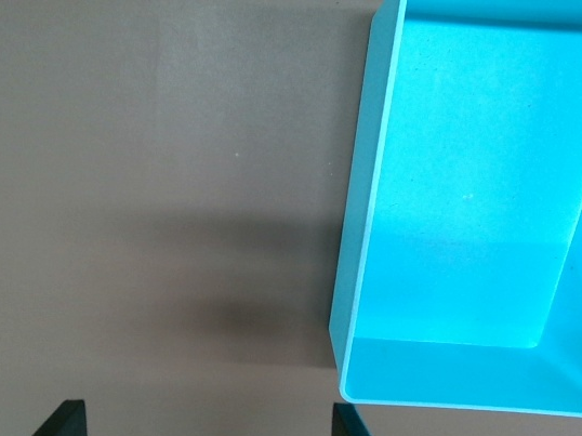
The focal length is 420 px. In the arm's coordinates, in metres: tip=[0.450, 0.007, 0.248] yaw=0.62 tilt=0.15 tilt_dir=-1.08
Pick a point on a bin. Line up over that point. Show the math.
Bin: pixel (464, 215)
Spot straight below the gripper: (231, 255)
Gap right in the picture ~ 0.220 m
Gap up in the picture ~ 0.037 m
Picture right, in the arm's axes = (cos(yaw), sin(yaw)) = (cos(0.62), sin(0.62)) = (0.814, 0.581)
Picture up, in the arm's axes = (-sin(yaw), cos(yaw)) = (-0.581, 0.814)
Move = gap right * picture right + gap up * picture up = 0.220 * (0.814, 0.581) + 0.037 * (-0.581, 0.814) = (0.158, 0.158) m
Goal = tip + move = (0.450, 0.007) + (0.158, 0.158) = (0.608, 0.165) m
Distance to move = sqrt(0.158**2 + 0.158**2) = 0.223 m
Lined up already (within 0.02 m)? 0.223 >= 0.02, so no
